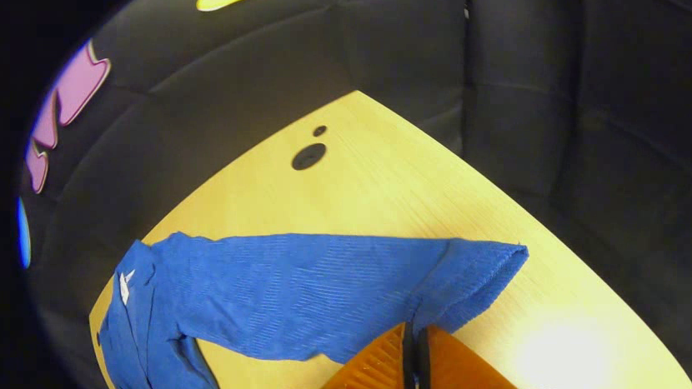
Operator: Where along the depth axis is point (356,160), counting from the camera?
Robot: About 0.347 m.
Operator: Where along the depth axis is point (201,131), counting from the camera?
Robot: About 0.423 m.
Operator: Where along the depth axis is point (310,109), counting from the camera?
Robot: About 0.501 m.
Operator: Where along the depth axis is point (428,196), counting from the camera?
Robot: About 0.260 m.
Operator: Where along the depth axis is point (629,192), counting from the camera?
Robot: About 0.304 m.
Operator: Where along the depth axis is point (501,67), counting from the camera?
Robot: About 0.447 m.
